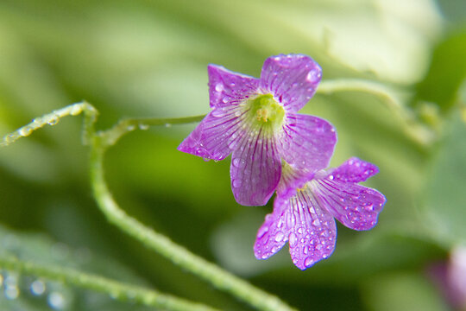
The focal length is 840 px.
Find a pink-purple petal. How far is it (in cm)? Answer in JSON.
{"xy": [255, 168], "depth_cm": 8.3}
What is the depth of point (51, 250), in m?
0.118
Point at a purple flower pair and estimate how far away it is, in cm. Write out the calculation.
Location: (284, 158)
Endpoints: (213, 65), (334, 246)
Apparent size = √((334 − 213)² + (246 − 65)²) = 218 px
Actual size ≈ 2.2 cm
Distance from the camera = focal length × actual size ÷ apparent size = 840 × 2.2 ÷ 218 = 8.5 cm
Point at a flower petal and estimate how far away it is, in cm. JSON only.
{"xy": [309, 231], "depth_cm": 8.5}
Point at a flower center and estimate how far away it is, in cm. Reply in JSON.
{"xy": [267, 111], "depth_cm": 8.7}
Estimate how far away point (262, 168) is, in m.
0.084
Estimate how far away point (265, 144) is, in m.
0.086
